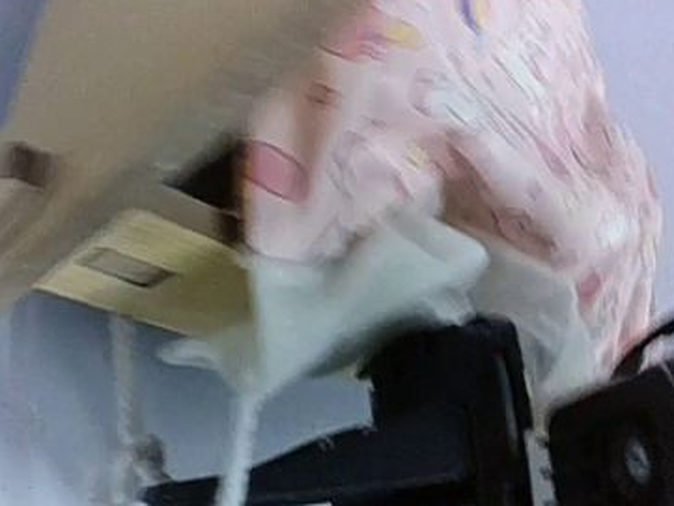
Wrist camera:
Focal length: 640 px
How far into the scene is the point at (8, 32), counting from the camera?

22.7 cm.

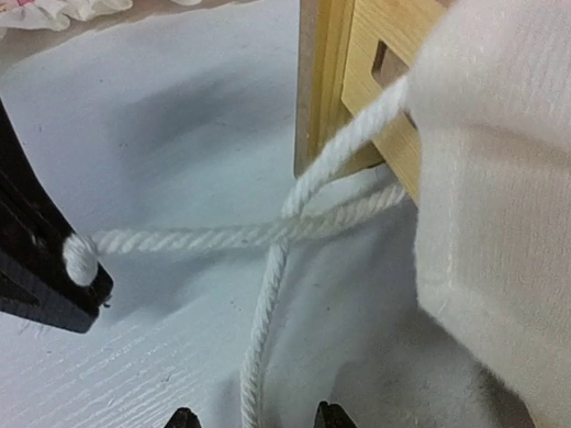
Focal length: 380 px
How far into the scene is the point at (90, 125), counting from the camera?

17.4 cm.

